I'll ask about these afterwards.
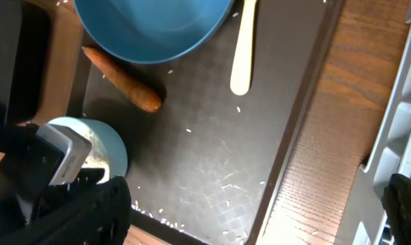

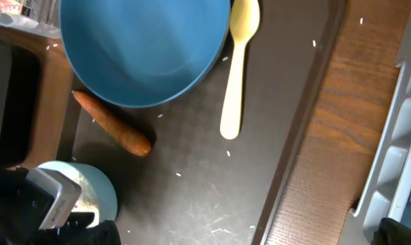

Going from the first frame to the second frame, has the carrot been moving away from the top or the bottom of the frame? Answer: The top.
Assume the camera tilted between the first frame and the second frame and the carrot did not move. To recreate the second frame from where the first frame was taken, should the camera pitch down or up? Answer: Up.
